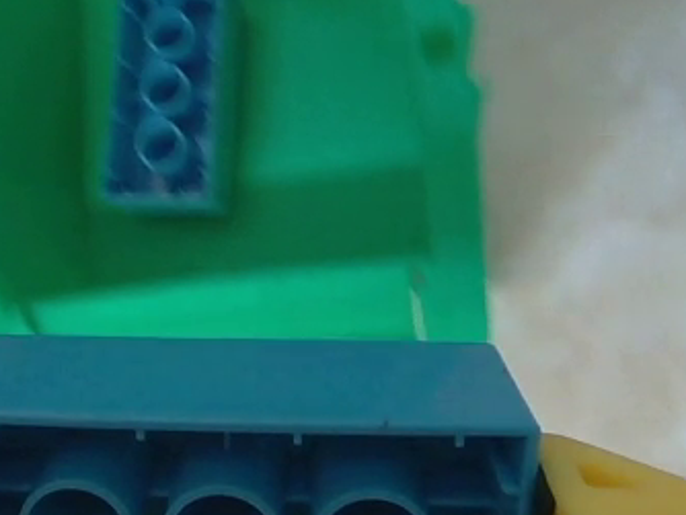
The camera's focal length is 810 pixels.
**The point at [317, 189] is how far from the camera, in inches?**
9.0 inches

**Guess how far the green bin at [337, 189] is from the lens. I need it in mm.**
228 millimeters

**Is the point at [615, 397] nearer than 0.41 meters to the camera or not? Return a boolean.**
true

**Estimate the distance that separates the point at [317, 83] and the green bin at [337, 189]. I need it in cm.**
3.2 centimeters

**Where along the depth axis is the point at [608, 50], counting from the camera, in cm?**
22.3 centimeters

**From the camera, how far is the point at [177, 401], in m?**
0.081 meters

